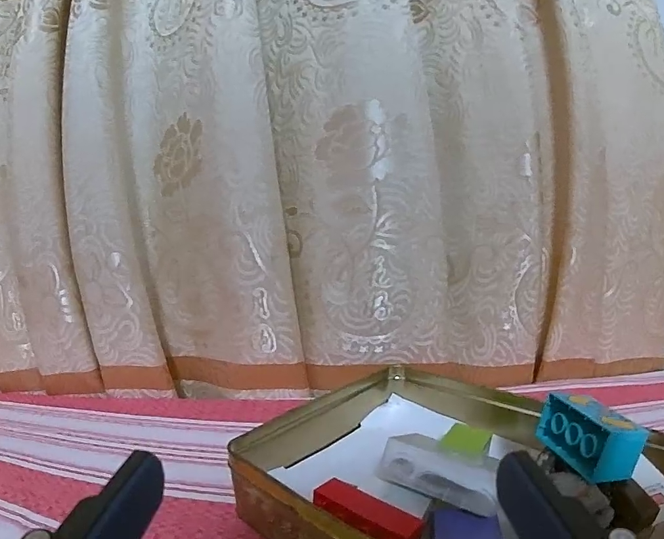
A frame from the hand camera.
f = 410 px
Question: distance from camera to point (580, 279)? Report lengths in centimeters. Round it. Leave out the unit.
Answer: 40

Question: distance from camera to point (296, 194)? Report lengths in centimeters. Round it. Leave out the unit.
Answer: 40

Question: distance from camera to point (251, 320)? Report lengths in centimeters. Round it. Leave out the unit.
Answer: 40

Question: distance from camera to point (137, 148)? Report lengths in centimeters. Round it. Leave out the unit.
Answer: 41

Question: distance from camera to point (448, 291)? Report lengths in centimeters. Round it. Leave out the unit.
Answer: 43

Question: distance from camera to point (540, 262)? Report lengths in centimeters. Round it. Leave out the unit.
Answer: 40

